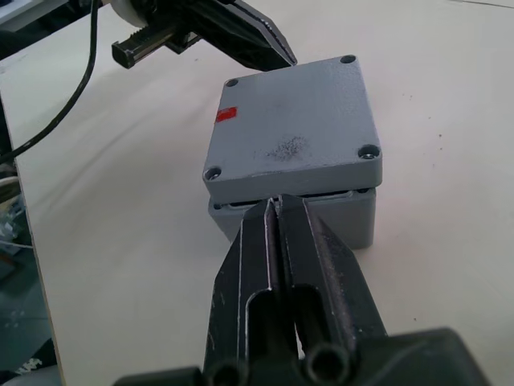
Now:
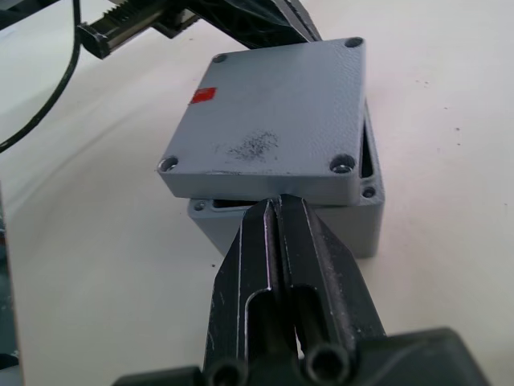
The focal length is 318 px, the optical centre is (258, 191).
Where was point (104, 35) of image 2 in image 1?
[132, 51]
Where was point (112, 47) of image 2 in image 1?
[135, 60]
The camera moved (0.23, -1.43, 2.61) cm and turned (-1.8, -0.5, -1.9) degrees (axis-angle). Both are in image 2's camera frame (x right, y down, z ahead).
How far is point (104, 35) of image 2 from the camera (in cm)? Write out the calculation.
Same point in image 1: (132, 51)
Lens distortion: small
With the camera's turn undone = (132, 51) rotated by (1.8, 0.5, 1.9) degrees = (138, 35)
Shift in x = 138 − 104 = 34 px
Pixels from centre = 138 − 258 = -120 px
Depth = (focal length × move right − pixels from centre × move ahead) ÷ shift = (318 × 0.23 − (-120) × 2.61) ÷ 34 = (73.14 − (-313.2)) ÷ 34 = 386.34 ÷ 34 = 11.4 cm
